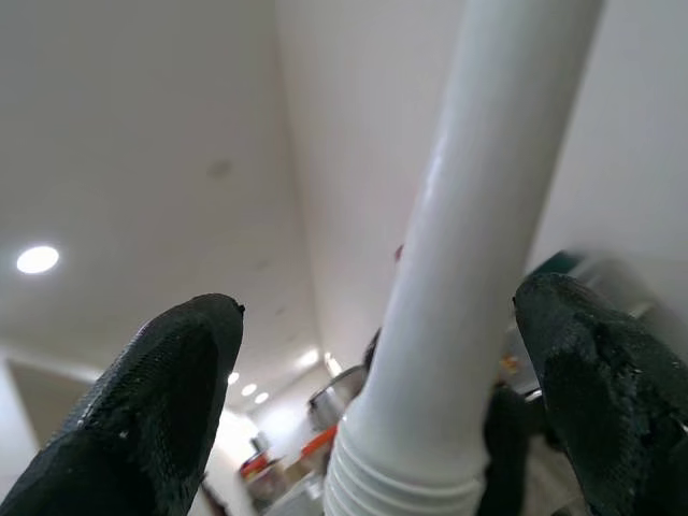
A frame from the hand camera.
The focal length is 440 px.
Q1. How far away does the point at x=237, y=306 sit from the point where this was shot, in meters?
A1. 0.102 m.

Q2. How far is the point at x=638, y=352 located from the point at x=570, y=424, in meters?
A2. 0.020 m.

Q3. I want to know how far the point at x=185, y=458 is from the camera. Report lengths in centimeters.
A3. 7.3 cm.

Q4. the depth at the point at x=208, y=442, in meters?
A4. 0.082 m.

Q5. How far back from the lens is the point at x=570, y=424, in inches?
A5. 3.0 in.

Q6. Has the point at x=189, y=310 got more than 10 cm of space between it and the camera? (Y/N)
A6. N.

